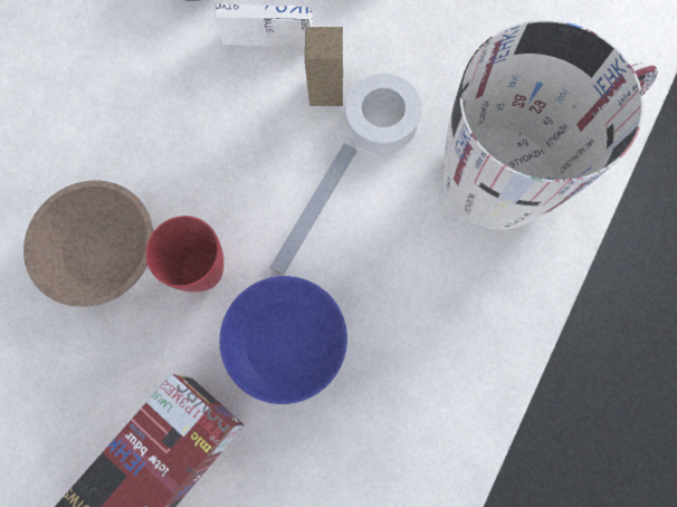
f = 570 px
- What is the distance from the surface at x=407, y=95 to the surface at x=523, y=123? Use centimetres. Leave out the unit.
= 8.6
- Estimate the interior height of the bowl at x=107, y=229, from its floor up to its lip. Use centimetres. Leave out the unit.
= 1.9
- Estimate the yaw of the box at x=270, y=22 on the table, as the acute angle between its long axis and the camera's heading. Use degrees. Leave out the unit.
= 84
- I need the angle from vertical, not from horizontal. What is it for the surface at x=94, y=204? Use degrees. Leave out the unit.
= 44
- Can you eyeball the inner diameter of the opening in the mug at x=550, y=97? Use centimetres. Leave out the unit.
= 9.5
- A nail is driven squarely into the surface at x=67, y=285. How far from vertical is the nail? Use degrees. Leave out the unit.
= 48
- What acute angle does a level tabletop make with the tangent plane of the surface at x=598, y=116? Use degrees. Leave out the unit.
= 87
